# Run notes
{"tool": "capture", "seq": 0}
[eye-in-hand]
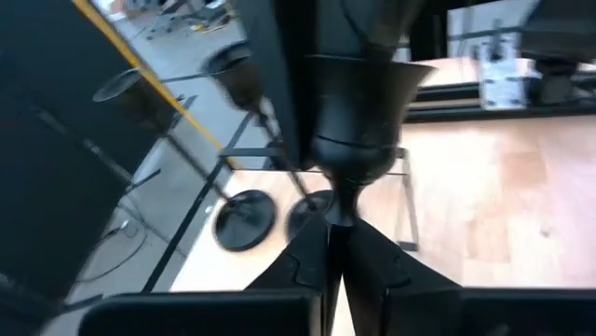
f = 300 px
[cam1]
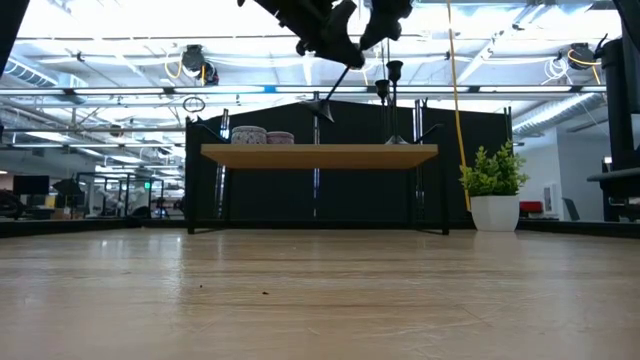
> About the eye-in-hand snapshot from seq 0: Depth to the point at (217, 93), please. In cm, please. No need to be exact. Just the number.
262
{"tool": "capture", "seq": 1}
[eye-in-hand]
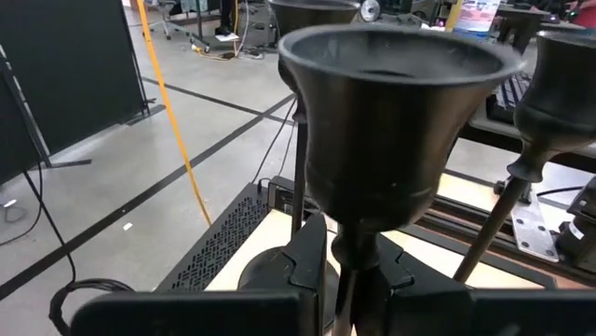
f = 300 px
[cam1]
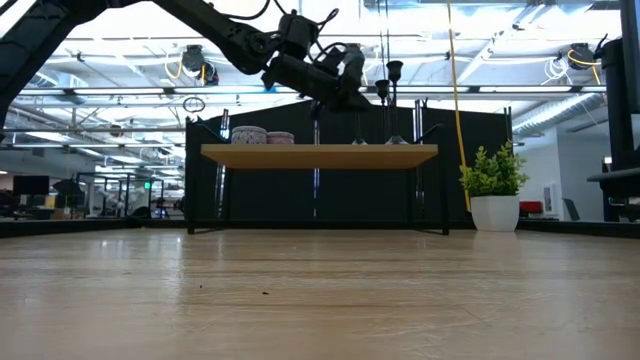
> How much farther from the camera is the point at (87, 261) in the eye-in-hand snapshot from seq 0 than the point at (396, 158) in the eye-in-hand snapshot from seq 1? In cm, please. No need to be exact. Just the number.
171
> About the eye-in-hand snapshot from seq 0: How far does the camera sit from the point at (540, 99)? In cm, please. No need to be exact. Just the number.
42
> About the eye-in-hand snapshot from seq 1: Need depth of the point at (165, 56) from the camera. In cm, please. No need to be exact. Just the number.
360
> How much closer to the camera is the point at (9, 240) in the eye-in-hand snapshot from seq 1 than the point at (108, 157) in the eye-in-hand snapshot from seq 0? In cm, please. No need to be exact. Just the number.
60
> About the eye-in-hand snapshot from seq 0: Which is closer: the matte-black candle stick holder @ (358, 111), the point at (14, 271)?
matte-black candle stick holder @ (358, 111)
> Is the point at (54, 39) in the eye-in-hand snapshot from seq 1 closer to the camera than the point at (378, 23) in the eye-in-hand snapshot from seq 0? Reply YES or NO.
NO
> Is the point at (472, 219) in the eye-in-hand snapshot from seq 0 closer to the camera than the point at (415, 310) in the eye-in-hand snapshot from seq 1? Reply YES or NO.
NO
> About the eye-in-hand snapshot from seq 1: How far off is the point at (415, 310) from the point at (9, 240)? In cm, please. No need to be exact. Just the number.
188
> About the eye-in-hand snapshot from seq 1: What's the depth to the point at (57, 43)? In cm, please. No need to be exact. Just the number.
163
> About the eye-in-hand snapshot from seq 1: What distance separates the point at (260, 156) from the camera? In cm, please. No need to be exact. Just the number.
201
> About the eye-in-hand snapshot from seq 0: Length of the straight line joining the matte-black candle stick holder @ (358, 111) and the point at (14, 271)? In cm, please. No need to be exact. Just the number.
205
